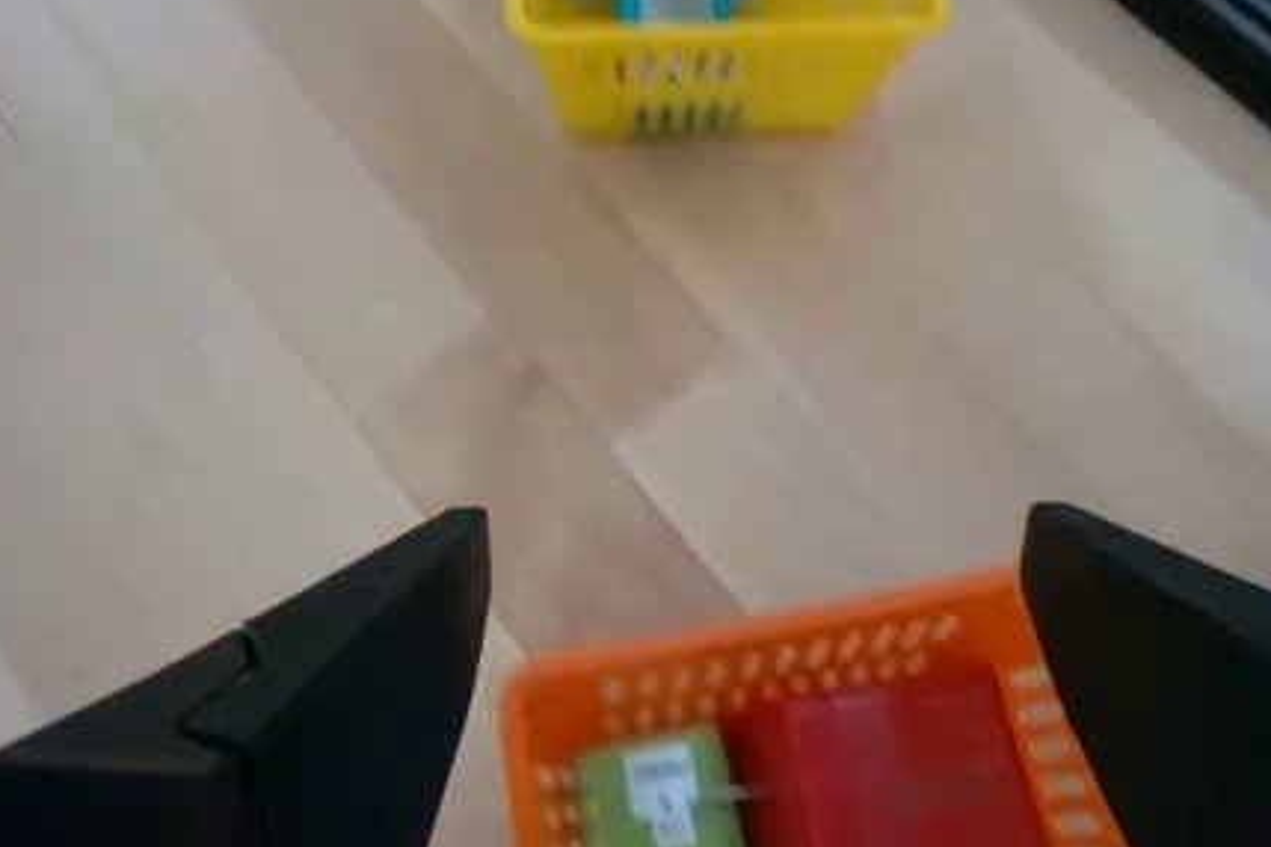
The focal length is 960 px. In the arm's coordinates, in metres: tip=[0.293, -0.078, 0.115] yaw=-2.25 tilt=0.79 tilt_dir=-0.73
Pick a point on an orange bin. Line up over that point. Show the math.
Orange bin: at (599, 697)
Going straight down, the gripper lands at: (712, 654)
Offset right in the image ≈ -0.021 m
Offset up in the image ≈ -0.006 m
Image right, in the arm's axes = (cos(yaw), sin(yaw)) = (cos(-2.25), sin(-2.25)) = (-0.628, -0.778)
Image up, in the arm's axes = (-sin(yaw), cos(yaw)) = (0.778, -0.628)
Move = offset right * image right + offset up * image up = -0.021 * (-0.628, -0.778) + (-0.006) * (0.778, -0.628) = (0.009, 0.020) m
Target = tip + move = (0.293, -0.078) + (0.009, 0.020) = (0.302, -0.058) m
Length of the move = sqrt(0.009^2 + 0.020^2) = 0.022 m
Lined up already (within 0.02 m)? 0.022 >= 0.02, so no
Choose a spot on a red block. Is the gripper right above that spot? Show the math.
Red block: at (896, 833)
Going straight down, the gripper lands at: (712, 654)
Offset right in the image ≈ 0.036 m
Offset up in the image ≈ -0.030 m
Image right, in the arm's axes = (cos(yaw), sin(yaw)) = (cos(-2.25), sin(-2.25)) = (-0.628, -0.778)
Image up, in the arm's axes = (-sin(yaw), cos(yaw)) = (0.778, -0.628)
Move = offset right * image right + offset up * image up = 0.036 * (-0.628, -0.778) + (-0.030) * (0.778, -0.628) = (-0.046, -0.009) m
Target = tip + move = (0.293, -0.078) + (-0.046, -0.009) = (0.247, -0.087) m
Length of the move = sqrt((-0.046)^2 + (-0.009)^2) = 0.047 m
Lined up (within 0.02 m)? 0.047 >= 0.02, so no
